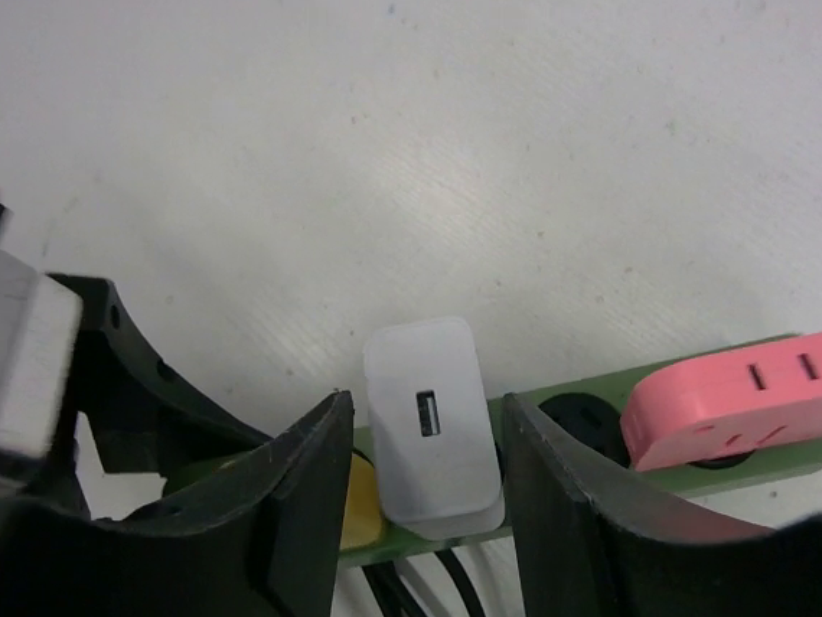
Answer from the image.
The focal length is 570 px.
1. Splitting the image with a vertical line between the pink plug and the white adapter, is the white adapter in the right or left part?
left
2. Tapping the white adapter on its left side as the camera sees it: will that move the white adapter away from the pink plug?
no
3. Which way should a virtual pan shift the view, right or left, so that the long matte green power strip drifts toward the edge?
left
